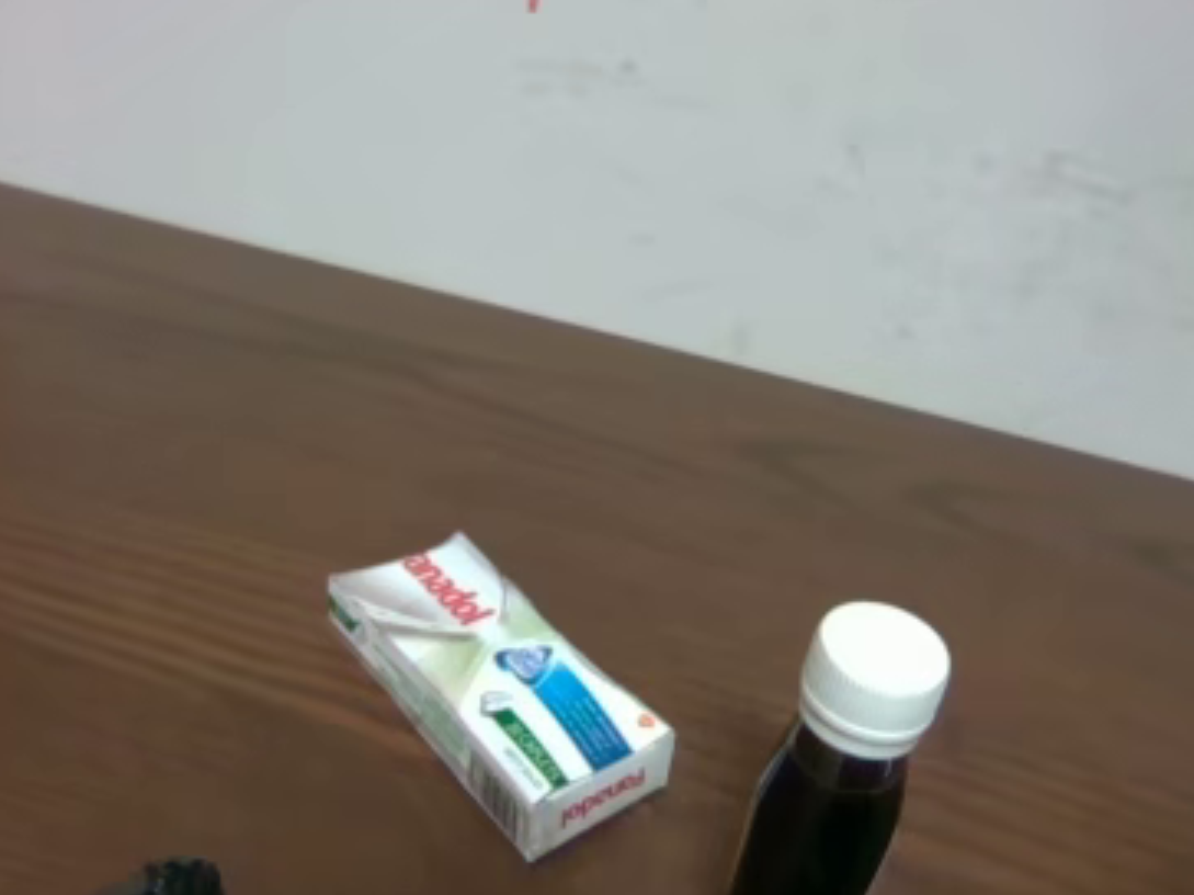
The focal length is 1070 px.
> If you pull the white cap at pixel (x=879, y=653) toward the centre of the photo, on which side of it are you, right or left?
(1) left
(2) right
1
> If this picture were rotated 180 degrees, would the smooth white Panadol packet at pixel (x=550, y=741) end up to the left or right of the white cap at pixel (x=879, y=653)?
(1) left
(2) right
2
